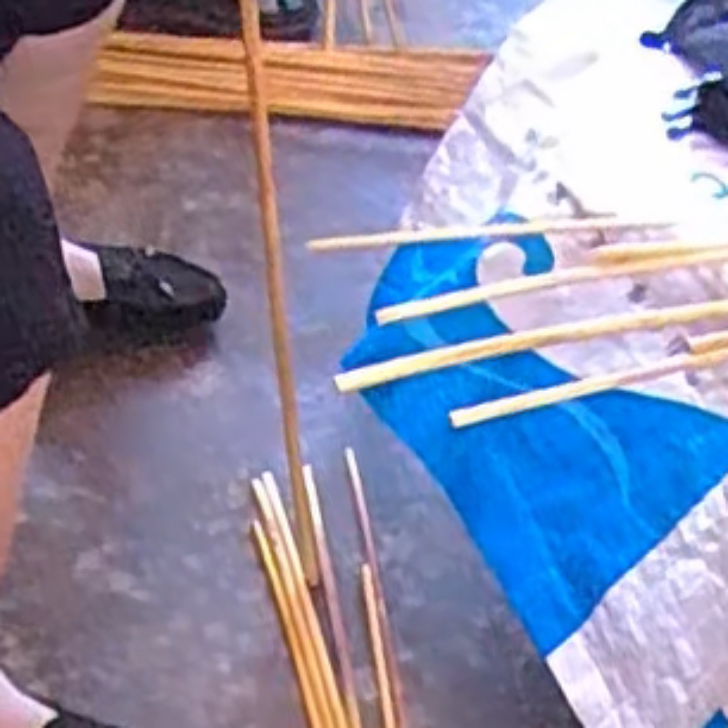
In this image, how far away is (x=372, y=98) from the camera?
144.8cm

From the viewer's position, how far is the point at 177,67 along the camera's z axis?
136.4 cm

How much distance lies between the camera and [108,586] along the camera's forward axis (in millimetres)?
968

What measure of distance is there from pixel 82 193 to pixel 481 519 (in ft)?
2.03

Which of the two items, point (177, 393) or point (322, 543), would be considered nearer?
point (322, 543)

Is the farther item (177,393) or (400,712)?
(177,393)

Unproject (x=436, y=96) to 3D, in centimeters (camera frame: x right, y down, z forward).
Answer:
(7.7, -27.9, 144.6)

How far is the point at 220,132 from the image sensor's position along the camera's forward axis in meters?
1.45

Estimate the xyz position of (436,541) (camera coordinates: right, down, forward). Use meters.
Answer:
(0.054, 0.132, 1.006)

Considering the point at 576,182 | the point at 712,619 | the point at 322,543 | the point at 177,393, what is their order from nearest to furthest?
the point at 712,619 < the point at 576,182 < the point at 322,543 < the point at 177,393

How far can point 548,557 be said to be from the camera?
0.83 metres

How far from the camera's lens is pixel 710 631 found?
69.3 centimetres

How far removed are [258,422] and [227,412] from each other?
3.0 cm

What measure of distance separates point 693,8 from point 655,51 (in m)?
0.05

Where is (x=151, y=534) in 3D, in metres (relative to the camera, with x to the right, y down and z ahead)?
(-0.158, 0.128, 1.017)

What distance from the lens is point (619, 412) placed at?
78.4cm

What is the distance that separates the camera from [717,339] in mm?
711

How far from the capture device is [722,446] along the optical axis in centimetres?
72.9

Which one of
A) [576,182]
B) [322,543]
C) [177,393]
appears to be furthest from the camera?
[177,393]

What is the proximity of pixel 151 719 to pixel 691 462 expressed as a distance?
1.296 feet

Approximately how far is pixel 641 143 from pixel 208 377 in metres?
0.42

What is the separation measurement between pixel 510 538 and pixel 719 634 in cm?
18.6
